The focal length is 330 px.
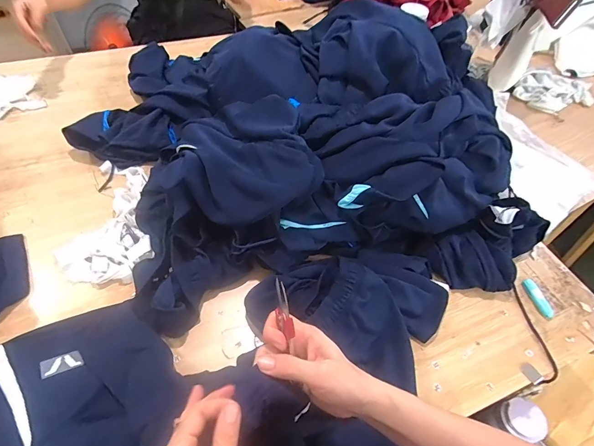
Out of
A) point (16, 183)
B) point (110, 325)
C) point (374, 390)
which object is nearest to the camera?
point (374, 390)

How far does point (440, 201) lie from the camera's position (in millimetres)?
540

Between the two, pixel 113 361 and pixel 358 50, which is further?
pixel 358 50

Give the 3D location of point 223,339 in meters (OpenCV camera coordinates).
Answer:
(-0.114, 0.181, 0.510)

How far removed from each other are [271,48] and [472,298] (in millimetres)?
587

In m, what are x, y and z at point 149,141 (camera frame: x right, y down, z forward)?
(-0.309, -0.171, 0.686)

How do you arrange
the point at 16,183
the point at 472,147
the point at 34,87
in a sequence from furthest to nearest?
1. the point at 34,87
2. the point at 16,183
3. the point at 472,147

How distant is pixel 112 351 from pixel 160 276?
5.22 inches

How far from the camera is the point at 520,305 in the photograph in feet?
1.852

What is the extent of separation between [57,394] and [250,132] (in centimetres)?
46.4

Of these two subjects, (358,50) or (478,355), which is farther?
(358,50)

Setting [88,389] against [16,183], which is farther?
[16,183]

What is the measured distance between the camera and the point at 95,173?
0.685m

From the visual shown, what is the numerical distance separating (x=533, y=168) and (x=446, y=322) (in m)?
0.511

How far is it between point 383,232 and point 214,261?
29.5cm

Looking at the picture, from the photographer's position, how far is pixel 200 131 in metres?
0.571

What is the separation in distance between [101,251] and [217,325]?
0.757 ft

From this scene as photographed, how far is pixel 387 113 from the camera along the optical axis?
531 millimetres

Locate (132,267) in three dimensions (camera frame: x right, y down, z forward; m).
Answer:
(-0.280, 0.077, 0.557)

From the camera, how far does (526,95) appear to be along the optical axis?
0.993m

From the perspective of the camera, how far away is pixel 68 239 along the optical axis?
583 millimetres

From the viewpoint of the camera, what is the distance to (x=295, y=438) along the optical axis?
36.6 cm

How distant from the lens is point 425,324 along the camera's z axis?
52.9 centimetres
